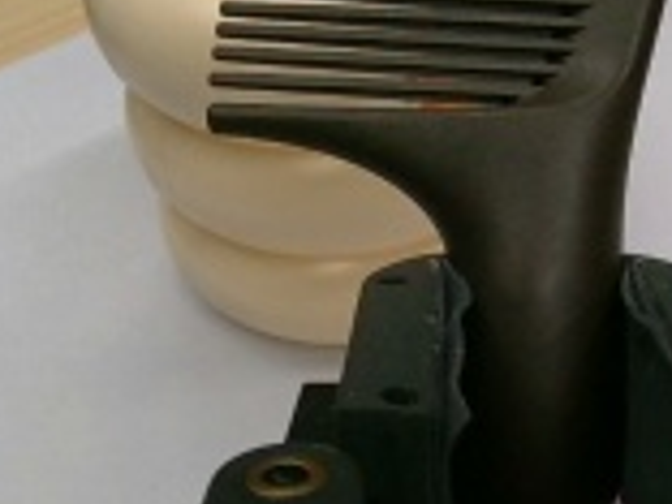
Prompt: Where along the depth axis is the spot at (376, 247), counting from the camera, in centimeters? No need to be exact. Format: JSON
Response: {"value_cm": 22}

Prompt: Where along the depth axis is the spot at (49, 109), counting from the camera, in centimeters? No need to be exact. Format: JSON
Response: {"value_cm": 34}

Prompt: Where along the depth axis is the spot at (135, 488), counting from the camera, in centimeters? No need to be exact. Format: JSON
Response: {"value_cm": 22}

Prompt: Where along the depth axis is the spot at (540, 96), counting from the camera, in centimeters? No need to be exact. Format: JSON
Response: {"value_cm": 10}

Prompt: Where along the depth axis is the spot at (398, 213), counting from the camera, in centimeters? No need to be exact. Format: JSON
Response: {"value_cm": 21}

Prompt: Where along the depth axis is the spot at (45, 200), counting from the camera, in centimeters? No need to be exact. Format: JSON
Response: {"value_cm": 30}

